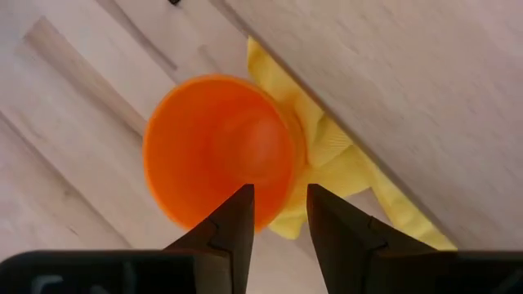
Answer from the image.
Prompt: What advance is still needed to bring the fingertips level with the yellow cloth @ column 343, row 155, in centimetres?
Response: Around 8.6 cm forward.

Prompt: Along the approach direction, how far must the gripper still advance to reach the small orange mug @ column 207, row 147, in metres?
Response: Still 0.082 m.

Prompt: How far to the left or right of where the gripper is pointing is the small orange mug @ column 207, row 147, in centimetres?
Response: 4.8 cm left, approximately.

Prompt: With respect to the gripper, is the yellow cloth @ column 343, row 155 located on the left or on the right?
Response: Right, as far as I can tell.

